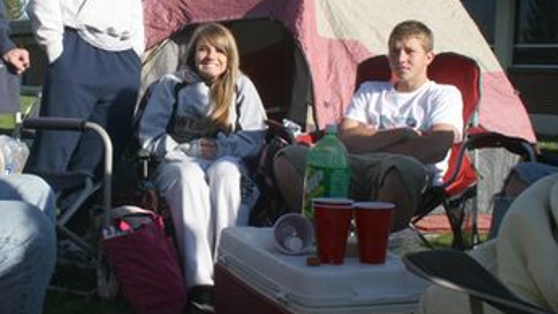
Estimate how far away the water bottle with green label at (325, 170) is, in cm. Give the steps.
Endpoints: (334, 124), (309, 217)
Actual size ≈ 34.1 cm
Size in pixels = √((334 - 309)² + (217 - 124)²) = 96 px
Focal length ≈ 780 px
Depth = focal length × actual size / size in pixels = 780 × 34.1 / 96 = 277.1 cm
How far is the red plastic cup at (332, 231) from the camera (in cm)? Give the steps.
Endpoints: (333, 198), (331, 264)
Actual size ≈ 18.2 cm
Size in pixels = √((333 - 331)² + (264 - 198)²) = 66 px
Depth = focal length × actual size / size in pixels = 780 × 18.2 / 66 = 215.1 cm
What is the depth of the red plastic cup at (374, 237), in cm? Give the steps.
Endpoints: (374, 201), (374, 264)
Actual size ≈ 17.4 cm
Size in pixels = 264 - 201 = 63 px
Depth = focal length × actual size / size in pixels = 780 × 17.4 / 63 = 215.4 cm
